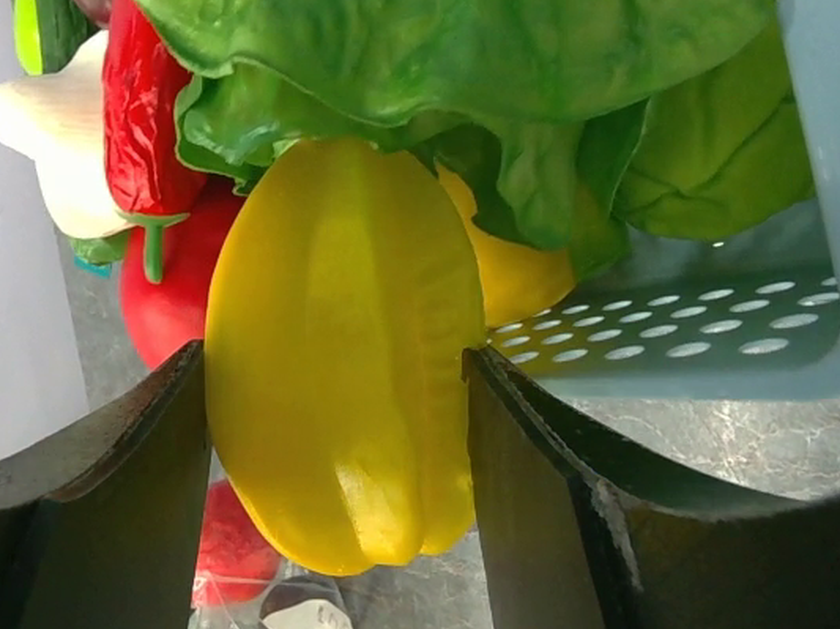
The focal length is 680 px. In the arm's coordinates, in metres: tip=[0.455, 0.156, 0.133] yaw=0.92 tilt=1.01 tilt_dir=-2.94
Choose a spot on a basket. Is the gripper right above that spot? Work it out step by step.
Basket: at (776, 312)
Where the gripper would land: (537, 287)
Offset right in the picture ≈ 0.060 m
Offset up in the picture ≈ 0.008 m, after correcting for the viewing angle (in raw pixels, the point is below the landing spot)
Picture right, in the arm's axes = (cos(yaw), sin(yaw)) = (cos(0.92), sin(0.92)) = (0.606, 0.796)
Picture up, in the arm's axes = (-sin(yaw), cos(yaw)) = (-0.796, 0.606)
Move = offset right · picture right + offset up · picture up = 0.060 · (0.606, 0.796) + 0.008 · (-0.796, 0.606) = (0.030, 0.053) m
New position = tip + move = (0.455, 0.156) + (0.030, 0.053) = (0.485, 0.209) m
Distance to move = √(0.030² + 0.053²) = 0.061 m
Lined up (within 0.02 m)? 0.061 ≥ 0.02, so no
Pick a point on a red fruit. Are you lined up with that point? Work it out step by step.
Red fruit: at (237, 557)
Where the gripper would land: (537, 287)
Offset right in the picture ≈ -0.198 m
Offset up in the picture ≈ -0.220 m
Picture right, in the arm's axes = (cos(yaw), sin(yaw)) = (cos(0.92), sin(0.92)) = (0.606, 0.796)
Picture up, in the arm's axes = (-sin(yaw), cos(yaw)) = (-0.796, 0.606)
Move = offset right · picture right + offset up · picture up = -0.198 · (0.606, 0.796) + (-0.220) · (-0.796, 0.606) = (0.055, -0.291) m
New position = tip + move = (0.455, 0.156) + (0.055, -0.291) = (0.510, -0.135) m
Distance to move = √(0.055² + (-0.291)²) = 0.296 m
Lined up (within 0.02 m)? 0.296 ≥ 0.02, so no
